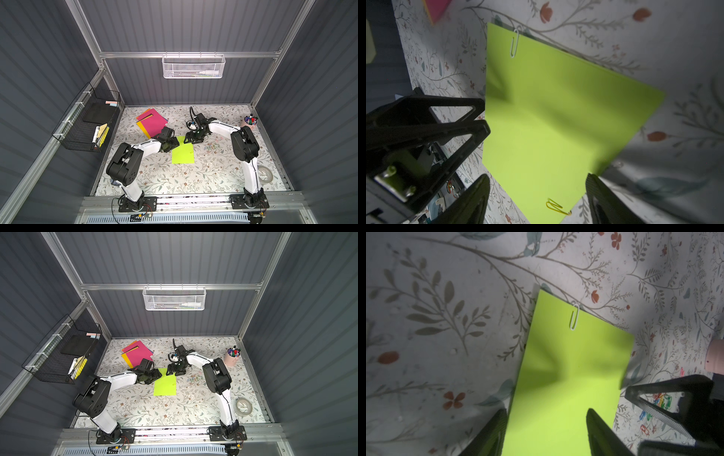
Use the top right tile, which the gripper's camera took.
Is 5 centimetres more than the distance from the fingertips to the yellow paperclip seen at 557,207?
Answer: No.
